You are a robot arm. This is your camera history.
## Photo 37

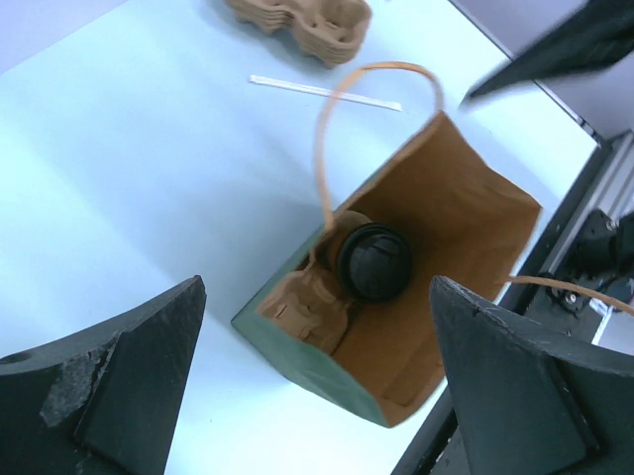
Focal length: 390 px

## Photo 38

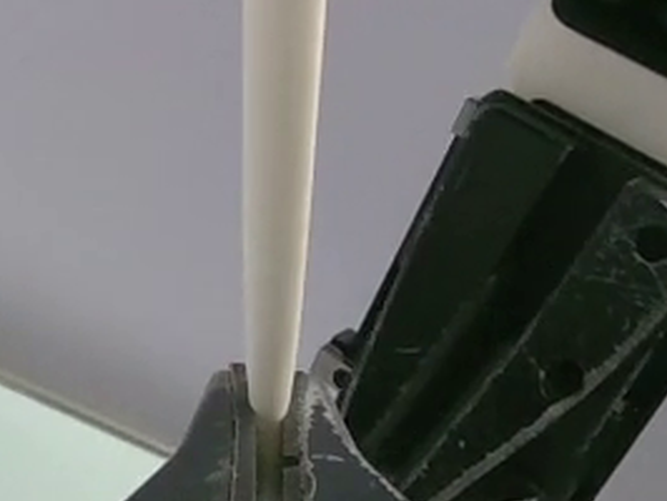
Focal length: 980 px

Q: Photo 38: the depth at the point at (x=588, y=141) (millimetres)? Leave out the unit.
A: 223
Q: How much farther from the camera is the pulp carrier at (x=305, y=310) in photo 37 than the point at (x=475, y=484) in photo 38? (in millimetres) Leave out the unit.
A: 255
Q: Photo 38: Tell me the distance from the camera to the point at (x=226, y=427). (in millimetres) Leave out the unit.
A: 116
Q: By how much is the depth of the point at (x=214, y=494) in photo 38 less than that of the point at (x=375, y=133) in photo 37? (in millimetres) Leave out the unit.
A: 511
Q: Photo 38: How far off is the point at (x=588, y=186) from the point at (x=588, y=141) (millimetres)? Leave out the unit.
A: 10
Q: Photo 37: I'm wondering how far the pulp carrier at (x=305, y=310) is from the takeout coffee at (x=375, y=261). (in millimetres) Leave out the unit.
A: 124
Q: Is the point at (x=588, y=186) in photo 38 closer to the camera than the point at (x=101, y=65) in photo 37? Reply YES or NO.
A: YES
